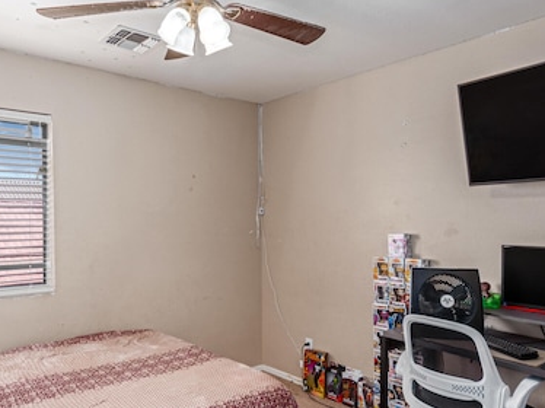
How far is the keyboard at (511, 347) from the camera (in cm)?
211.9
